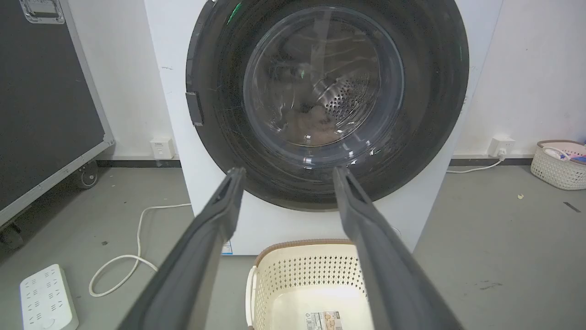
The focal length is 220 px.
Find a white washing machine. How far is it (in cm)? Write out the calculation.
Pixel: (314, 85)
Opposite edges: (172, 127), (461, 127)
Apparent size = 461 − 172 = 289 px
True size ≈ 59.8 cm
Distance = focal length × true size ÷ apparent size = 220 × 59.8 ÷ 289 = 45.5 cm
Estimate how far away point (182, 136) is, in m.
0.464
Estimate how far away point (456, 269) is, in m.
0.642
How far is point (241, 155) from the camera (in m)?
0.462
